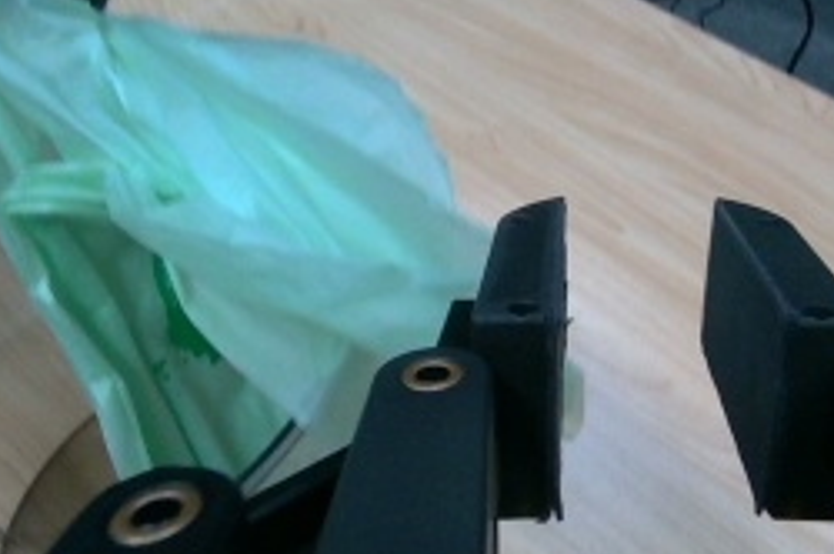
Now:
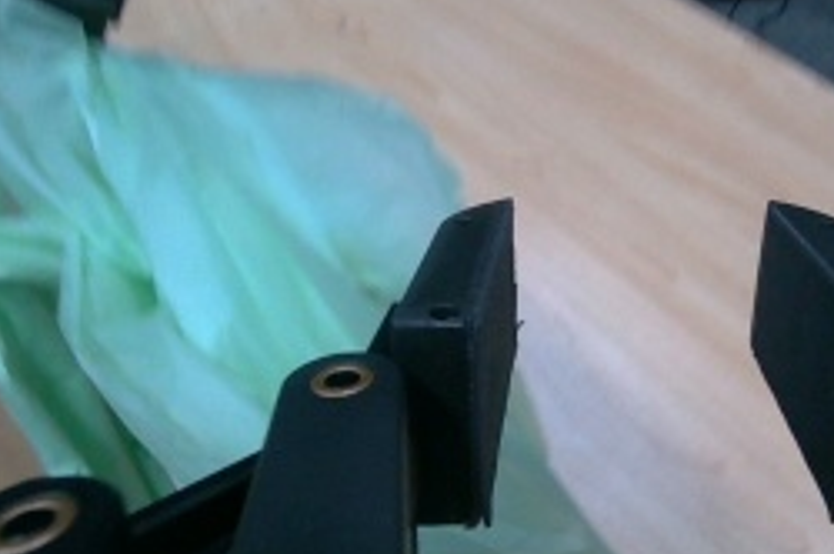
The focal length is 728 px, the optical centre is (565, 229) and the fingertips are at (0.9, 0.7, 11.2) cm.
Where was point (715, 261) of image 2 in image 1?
[658, 215]
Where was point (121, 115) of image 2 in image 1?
[136, 74]
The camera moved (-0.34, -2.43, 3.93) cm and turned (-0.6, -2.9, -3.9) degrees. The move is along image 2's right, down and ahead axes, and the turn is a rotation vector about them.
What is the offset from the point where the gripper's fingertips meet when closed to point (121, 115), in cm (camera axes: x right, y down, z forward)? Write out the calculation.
Match in image 1: (136, 74)
Lens distortion: small
With the camera's turn undone = (136, 74) rotated by (0.6, 2.9, 3.9) degrees = (195, 43)
Parallax in x = 195 - 121 = 74 px
Pixels from centre = 195 - 565 = -370 px
Depth = (focal length * move right - pixels from centre * move ahead) / parallax = (728 * (-0.34) - (-370) * 3.93) / 74 = (-247.52 - (-1454.1)) / 74 = 1206.58 / 74 = 16.3 cm
Right of the camera = (x - centre x) * depth / focal length = (121 - 565) * 16.3 / 728 = -9.9 cm
Down from the camera = (y - centre y) * depth / focal length = (115 - 229) * 16.3 / 728 = -2.6 cm
Offset = (right, down, depth) - fingertips = (-9.9, -2.6, 16.3) - (0.9, 0.7, 11.2) = (-10.8, -3.3, 5.1) cm
Between the fingers? no
